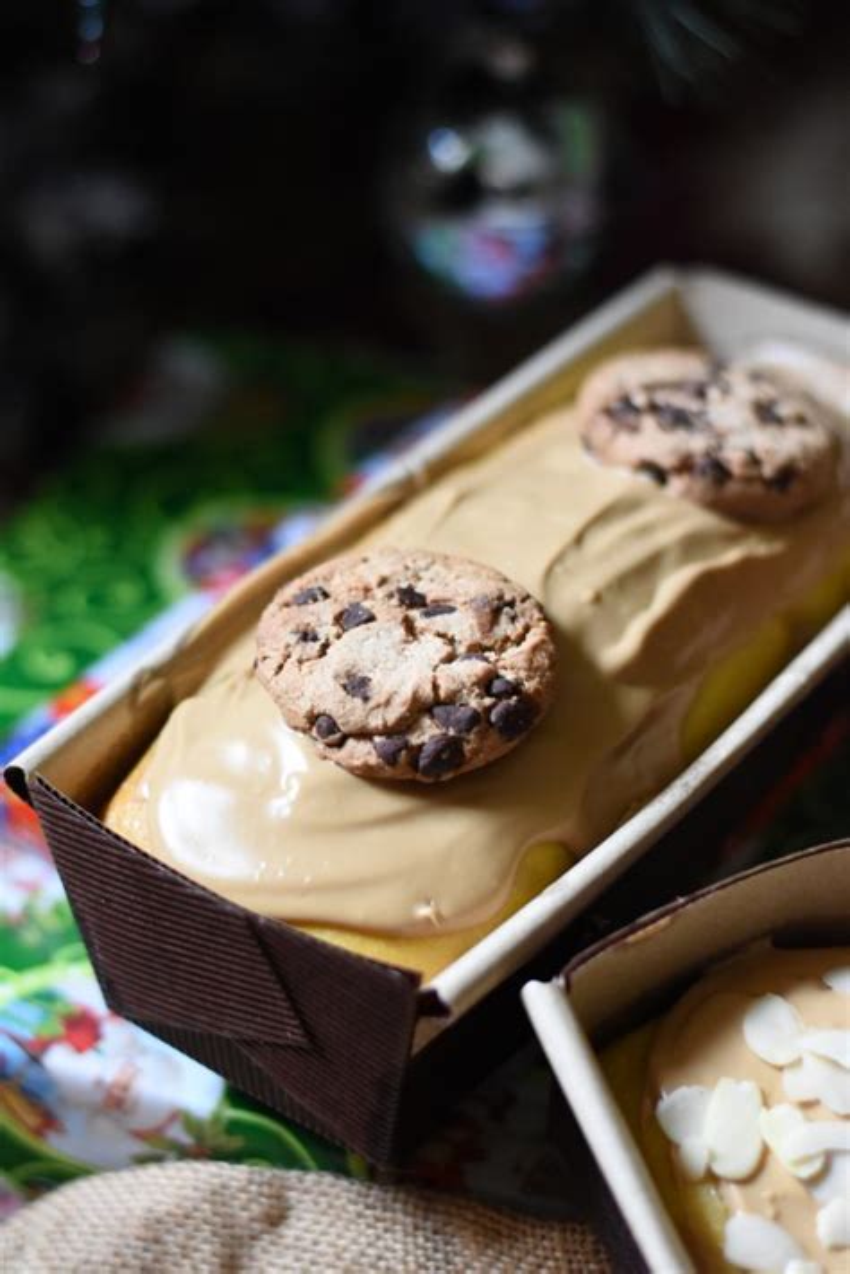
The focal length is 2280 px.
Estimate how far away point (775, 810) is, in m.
0.503
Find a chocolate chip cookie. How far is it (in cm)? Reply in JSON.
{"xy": [407, 661], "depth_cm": 42.3}
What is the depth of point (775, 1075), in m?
0.402
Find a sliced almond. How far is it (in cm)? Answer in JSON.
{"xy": [734, 1129], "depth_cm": 39.4}
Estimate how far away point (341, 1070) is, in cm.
40.5
